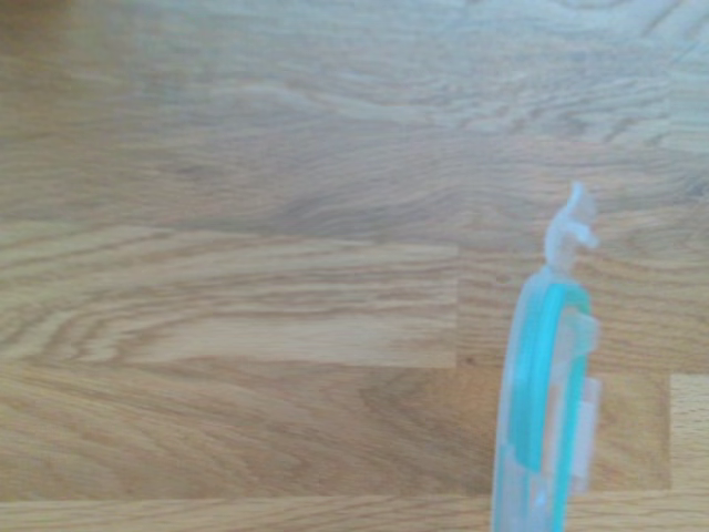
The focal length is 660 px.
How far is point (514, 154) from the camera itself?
28.8 centimetres

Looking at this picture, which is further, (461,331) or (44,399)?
(461,331)

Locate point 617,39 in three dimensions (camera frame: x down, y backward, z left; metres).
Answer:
(-0.104, -0.301, -0.114)

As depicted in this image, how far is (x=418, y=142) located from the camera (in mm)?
279

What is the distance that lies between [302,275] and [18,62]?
131 mm

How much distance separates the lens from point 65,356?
0.814ft

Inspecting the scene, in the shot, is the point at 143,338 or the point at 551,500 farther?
the point at 551,500

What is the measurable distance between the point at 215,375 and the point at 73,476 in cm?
6.1

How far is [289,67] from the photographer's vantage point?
268mm

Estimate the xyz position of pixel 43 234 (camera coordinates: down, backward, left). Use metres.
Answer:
(-0.013, -0.248, 0.118)

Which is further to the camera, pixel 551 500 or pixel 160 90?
pixel 551 500

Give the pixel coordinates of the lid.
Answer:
[543, 410]

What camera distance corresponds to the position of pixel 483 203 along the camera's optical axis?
0.285 metres

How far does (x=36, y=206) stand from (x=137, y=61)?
6.7 cm

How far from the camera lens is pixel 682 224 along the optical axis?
304 mm

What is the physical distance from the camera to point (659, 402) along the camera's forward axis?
0.974ft

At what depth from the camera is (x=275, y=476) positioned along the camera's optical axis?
26.2cm

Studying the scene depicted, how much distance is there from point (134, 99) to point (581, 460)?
235mm
